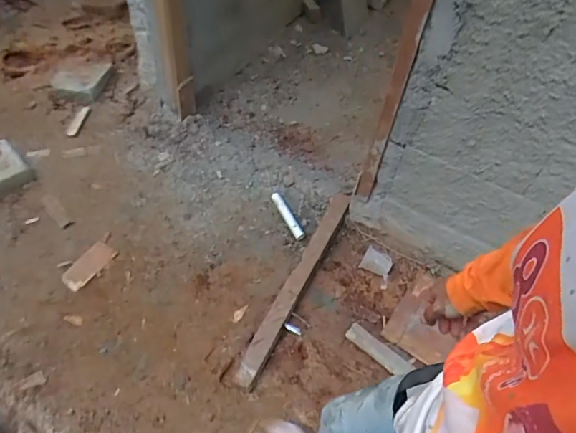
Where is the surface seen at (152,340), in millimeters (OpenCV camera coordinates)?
(-412, 378, 1387)

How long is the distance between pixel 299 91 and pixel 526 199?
1.309 meters

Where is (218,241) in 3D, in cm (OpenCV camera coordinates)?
(-25.1, 9.0, 165.6)

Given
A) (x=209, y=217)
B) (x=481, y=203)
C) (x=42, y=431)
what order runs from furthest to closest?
(x=209, y=217)
(x=481, y=203)
(x=42, y=431)

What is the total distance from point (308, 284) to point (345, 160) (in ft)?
2.182

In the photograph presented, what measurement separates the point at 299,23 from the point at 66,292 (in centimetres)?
200.6

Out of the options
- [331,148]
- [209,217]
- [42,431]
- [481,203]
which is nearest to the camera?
[42,431]

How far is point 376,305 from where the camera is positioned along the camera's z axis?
1512 mm

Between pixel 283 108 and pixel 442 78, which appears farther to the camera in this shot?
pixel 283 108

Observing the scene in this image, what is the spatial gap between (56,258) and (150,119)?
757 mm

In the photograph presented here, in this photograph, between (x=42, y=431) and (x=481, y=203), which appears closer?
(x=42, y=431)

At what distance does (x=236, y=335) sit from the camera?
4.706ft

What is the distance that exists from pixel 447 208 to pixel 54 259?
4.332 ft

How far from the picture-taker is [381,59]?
2.652 m

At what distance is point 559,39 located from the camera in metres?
1.017

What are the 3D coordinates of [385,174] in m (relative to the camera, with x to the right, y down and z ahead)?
(0.326, -0.141, 1.533)

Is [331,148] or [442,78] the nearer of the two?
[442,78]

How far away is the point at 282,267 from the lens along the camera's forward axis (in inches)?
62.19

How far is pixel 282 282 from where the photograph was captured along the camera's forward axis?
154.9 cm

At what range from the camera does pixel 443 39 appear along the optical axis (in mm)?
1151

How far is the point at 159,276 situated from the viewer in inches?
60.31

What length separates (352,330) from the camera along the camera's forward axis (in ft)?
4.673

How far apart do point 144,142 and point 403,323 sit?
1285 mm
